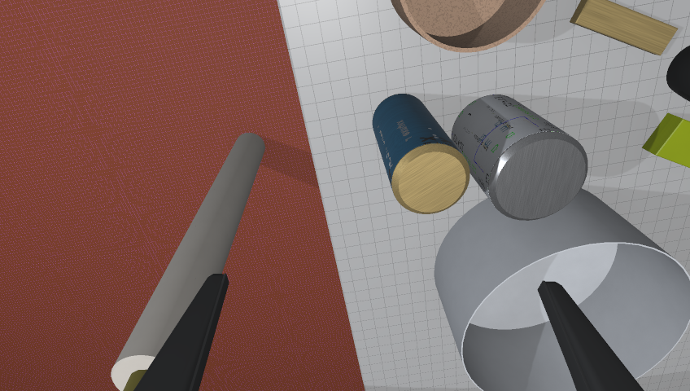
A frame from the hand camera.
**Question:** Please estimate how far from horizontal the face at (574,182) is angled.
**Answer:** about 0 deg

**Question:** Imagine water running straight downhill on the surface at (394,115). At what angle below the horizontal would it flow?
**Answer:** about 90 deg

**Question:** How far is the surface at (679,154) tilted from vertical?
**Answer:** about 90 deg

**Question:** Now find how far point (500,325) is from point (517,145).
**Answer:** about 32cm

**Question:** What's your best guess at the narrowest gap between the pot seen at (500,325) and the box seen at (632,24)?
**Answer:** about 14cm

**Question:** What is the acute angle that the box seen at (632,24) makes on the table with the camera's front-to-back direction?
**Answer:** about 68 deg

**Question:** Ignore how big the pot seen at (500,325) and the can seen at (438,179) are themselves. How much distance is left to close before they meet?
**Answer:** about 10cm

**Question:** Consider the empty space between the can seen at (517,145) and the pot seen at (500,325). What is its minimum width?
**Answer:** about 3cm

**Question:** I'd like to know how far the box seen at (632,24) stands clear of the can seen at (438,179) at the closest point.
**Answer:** about 14cm

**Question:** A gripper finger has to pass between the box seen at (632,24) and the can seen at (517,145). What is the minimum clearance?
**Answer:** about 8cm

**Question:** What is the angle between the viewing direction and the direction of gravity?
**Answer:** about 29 deg

